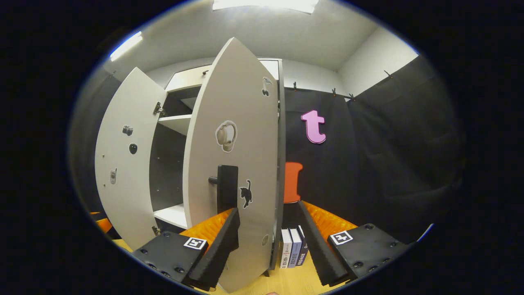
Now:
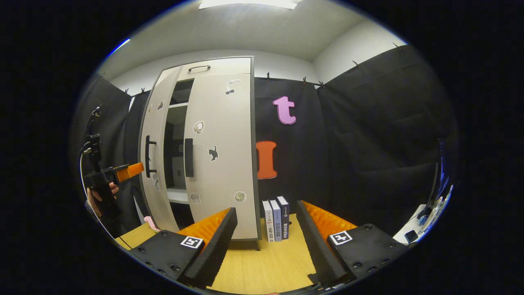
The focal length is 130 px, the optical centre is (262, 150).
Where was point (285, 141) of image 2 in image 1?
[312, 163]
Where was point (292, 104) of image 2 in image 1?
[322, 119]
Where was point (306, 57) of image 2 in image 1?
[331, 66]
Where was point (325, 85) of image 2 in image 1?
[355, 98]
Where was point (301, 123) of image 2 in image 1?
[331, 142]
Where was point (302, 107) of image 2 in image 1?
[332, 123]
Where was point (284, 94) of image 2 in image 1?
[313, 107]
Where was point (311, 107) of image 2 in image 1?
[341, 123]
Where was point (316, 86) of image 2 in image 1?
[346, 99]
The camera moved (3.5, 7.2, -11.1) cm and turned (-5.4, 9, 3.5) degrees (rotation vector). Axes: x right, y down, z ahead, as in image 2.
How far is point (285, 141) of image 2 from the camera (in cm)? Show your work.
Match in image 1: (312, 163)
Lens distortion: small
With the camera's turn undone = (312, 163) rotated by (5.4, -9, -3.5) degrees = (290, 148)
Shift in y = 148 - 141 = 7 px, too small to triangulate
Depth ≈ 98.3 cm
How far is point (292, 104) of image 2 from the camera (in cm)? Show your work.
Match in image 1: (322, 119)
Lens distortion: too large to triangulate
Depth ≈ 101.9 cm
